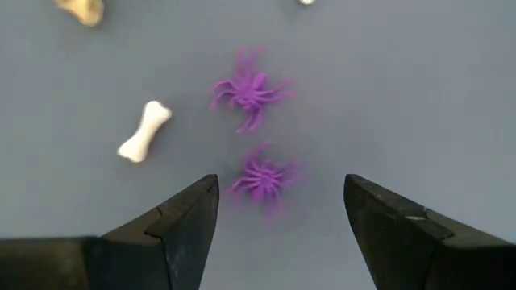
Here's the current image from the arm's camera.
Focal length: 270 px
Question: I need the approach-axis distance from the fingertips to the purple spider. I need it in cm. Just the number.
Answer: 1.0

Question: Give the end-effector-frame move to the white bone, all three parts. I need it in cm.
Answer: left 5.6 / up 2.3 / forward 0.6

